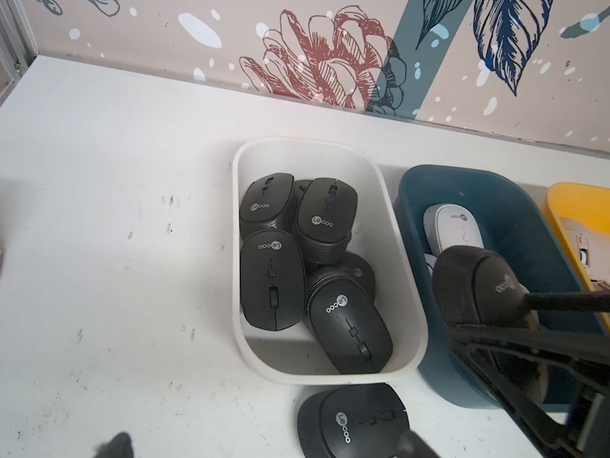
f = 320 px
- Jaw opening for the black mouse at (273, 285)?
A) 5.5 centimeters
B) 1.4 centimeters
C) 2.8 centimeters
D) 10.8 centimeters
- A)
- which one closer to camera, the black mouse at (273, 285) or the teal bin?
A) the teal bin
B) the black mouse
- B)
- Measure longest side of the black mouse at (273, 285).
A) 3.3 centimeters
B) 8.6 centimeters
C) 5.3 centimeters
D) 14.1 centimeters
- B)
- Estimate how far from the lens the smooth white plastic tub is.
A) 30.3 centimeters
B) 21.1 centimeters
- A)
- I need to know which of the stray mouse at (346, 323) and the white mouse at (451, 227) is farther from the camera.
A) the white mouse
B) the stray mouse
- A)
